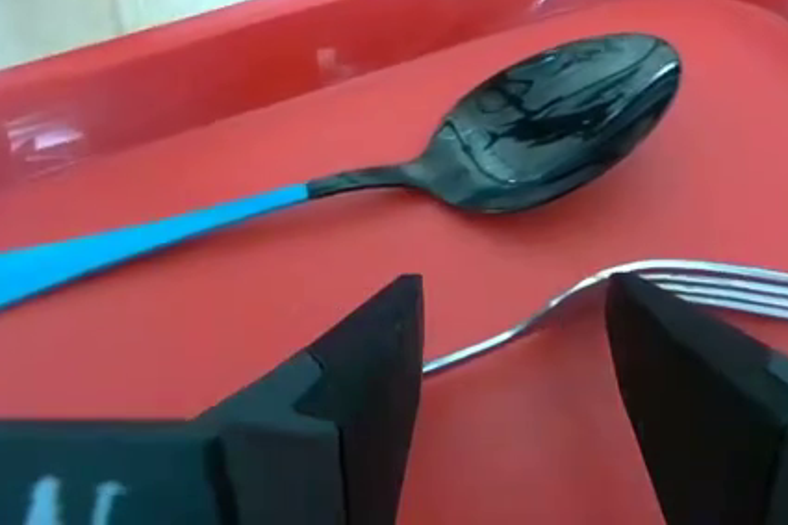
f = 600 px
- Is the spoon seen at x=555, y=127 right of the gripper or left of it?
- Easy: right.
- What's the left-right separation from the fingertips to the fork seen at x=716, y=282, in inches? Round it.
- About 2 in to the right.
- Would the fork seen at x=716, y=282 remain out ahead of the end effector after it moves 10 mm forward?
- yes
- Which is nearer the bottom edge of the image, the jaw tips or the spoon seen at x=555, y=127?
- The jaw tips are closer to the bottom edge than the spoon seen at x=555, y=127.
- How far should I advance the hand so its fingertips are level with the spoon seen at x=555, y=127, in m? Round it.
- 0.04 m forward.
